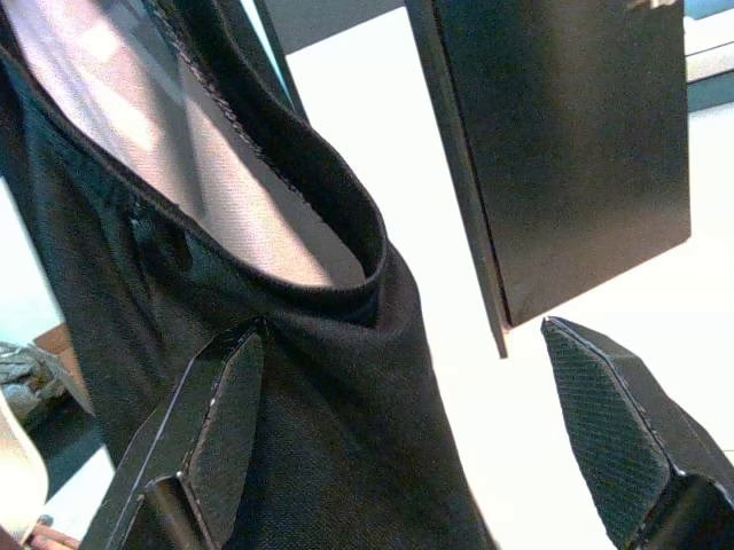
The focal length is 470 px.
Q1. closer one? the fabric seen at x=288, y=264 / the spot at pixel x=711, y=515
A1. The spot at pixel x=711, y=515 sits closer.

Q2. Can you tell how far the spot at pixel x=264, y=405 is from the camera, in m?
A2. It's about 0.103 m away.

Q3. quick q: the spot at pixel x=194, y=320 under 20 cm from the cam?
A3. Yep.

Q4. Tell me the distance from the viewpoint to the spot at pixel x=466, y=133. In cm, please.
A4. 110.7 cm or so.

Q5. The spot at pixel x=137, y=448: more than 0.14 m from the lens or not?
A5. Nope.

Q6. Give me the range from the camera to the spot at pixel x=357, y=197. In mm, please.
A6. Roughly 114 mm from the viewpoint.

